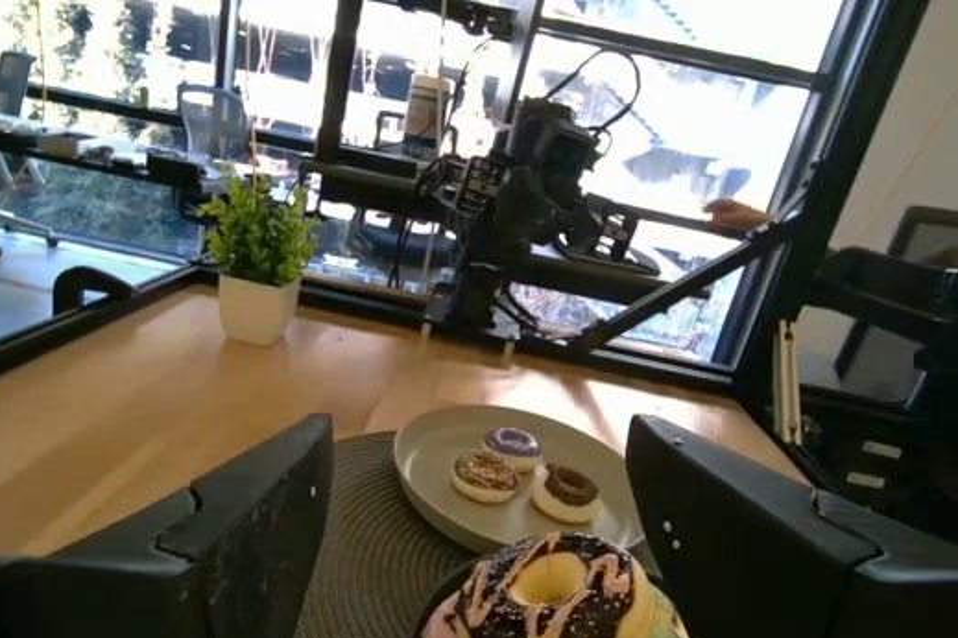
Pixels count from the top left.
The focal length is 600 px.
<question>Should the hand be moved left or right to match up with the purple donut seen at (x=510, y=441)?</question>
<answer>Right</answer>
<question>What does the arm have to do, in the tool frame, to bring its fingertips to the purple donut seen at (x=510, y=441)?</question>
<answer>Right: 2.1 in; down: 7.6 in; forward: 13.4 in</answer>
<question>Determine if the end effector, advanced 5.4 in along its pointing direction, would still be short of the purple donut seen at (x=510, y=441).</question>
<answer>Yep</answer>
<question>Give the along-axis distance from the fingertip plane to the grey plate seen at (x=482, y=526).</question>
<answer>About 9.4 in</answer>
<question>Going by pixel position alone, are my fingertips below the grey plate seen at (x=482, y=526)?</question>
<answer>Nope</answer>
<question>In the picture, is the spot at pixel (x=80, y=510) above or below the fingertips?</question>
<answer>Below</answer>
